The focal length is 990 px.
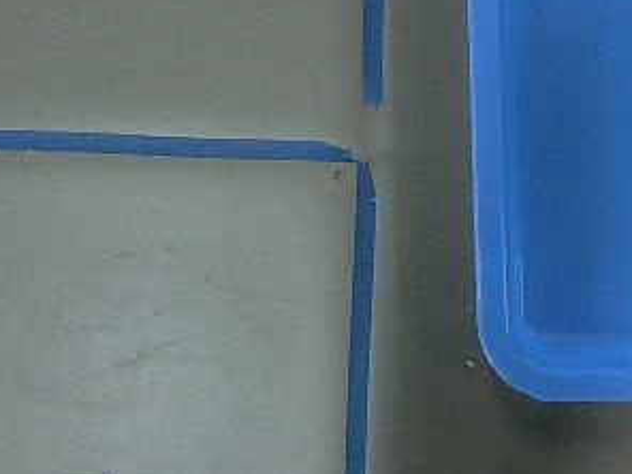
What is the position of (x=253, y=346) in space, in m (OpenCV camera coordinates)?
(-0.031, 0.054, 0.501)

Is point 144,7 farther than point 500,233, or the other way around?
point 144,7

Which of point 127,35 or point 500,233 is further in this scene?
point 127,35

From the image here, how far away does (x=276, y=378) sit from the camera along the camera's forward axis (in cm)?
50.2

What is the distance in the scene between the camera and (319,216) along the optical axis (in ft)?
1.617

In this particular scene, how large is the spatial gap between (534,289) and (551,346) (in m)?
0.029

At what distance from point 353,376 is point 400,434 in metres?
0.037

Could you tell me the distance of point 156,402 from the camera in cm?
50.6

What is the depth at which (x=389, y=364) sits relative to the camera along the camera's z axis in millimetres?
497

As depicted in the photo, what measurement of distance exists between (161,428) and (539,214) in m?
0.215

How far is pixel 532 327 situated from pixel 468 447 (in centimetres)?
6.7

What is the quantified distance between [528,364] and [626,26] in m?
0.170

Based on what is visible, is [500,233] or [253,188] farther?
[253,188]

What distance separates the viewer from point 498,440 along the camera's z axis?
1.632ft

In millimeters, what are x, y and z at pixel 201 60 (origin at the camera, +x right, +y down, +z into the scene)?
(-57, -88, 489)

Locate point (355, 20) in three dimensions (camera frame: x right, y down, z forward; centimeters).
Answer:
(2.0, -10.7, 48.3)

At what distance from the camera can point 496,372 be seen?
49.4cm

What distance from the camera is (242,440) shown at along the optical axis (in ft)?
1.659

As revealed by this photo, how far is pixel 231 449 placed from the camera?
50.6cm

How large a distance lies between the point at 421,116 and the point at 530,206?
0.227 feet

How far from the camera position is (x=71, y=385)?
508mm
